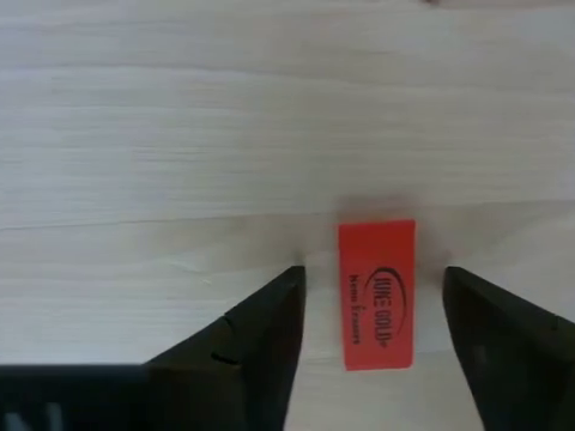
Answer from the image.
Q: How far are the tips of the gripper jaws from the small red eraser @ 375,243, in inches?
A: 0.7 in
